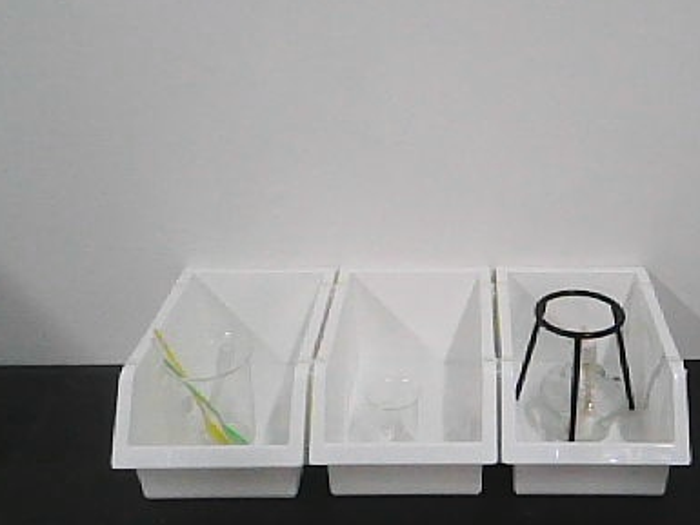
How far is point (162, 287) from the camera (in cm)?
92.3
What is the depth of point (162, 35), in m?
0.821
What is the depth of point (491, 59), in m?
0.832
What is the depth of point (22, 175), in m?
0.875
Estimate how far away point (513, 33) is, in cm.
81.9
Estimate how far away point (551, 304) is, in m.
0.915
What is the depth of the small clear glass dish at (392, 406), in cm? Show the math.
Edges: (366, 406), (417, 406)
Real span ≈ 5.0 cm
Apparent span = 417 − 366 = 51 px
Focal length ≈ 890 px
Distance = focal length × real span / apparent span = 890 × 5.0 / 51 = 87.3 cm
